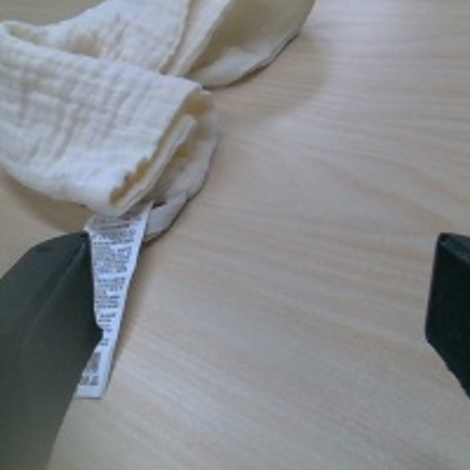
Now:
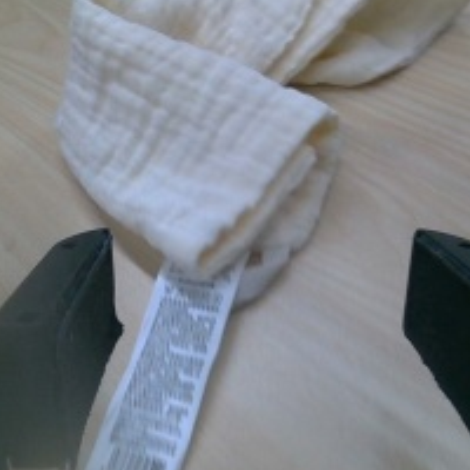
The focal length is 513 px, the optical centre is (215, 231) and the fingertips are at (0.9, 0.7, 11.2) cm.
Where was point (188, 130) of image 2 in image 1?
[95, 115]
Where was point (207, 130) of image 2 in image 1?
[109, 112]
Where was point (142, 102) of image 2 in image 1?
[57, 101]
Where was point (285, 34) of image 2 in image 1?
[167, 49]
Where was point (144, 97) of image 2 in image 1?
[58, 97]
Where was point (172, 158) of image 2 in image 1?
[85, 139]
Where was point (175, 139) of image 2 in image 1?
[85, 124]
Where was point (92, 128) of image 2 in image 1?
[20, 131]
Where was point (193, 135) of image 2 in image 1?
[99, 118]
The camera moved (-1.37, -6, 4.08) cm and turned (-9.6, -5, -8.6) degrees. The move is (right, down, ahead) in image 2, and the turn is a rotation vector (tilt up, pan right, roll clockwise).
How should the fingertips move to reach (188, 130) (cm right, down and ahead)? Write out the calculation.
Same point in image 1: (95, 115)
Lens distortion: small
With the camera's turn undone = (95, 115) rotated by (9.6, 5, 8.6) degrees = (162, 9)
Disparity in y = 9 − 130 = -121 px
Pixels from centre = 9 − 231 = -222 px
Depth = (focal length × move down − pixels from centre × move ahead) ÷ disparity = (513 × (-6) − (-222) × 4.08) ÷ (-121) = (-3078 − (-905.76)) ÷ (-121) = -2172.24 ÷ (-121) = 18.0 cm
Right of the camera = (x − centre x) × depth ÷ focal length = (188 − 215) × 18.0 ÷ 513 = -0.9 cm
Down from the camera = (y − centre y) × depth ÷ focal length = (130 − 231) × 18.0 ÷ 513 = -3.5 cm
From the fingertips = (right, down, depth) − fingertips = (-0.9, -3.5, 18.0) − (0.9, 0.7, 11.2) = (-1.8, -4.2, 6.8) cm
If I closed now, would that point be between the fingertips? no
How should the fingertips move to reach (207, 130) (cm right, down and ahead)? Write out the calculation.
Same point in image 1: (109, 112)
Lens distortion: small
With the camera's turn undone = (109, 112) rotated by (9.6, 5, 8.6) degrees = (177, 7)
Disparity in y = 7 − 130 = -123 px
Pixels from centre = 7 − 231 = -224 px
Depth = (focal length × move down − pixels from centre × move ahead) ÷ disparity = (513 × (-6) − (-224) × 4.08) ÷ (-123) = (-3078 − (-913.92)) ÷ (-123) = -2164.08 ÷ (-123) = 17.6 cm
Right of the camera = (x − centre x) × depth ÷ focal length = (207 − 215) × 17.6 ÷ 513 = -0.3 cm
Down from the camera = (y − centre y) × depth ÷ focal length = (130 − 231) × 17.6 ÷ 513 = -3.5 cm
From the fingertips = (right, down, depth) − fingertips = (-0.3, -3.5, 17.6) − (0.9, 0.7, 11.2) = (-1.2, -4.2, 6.4) cm
If I closed now, would that point be between the fingertips? no
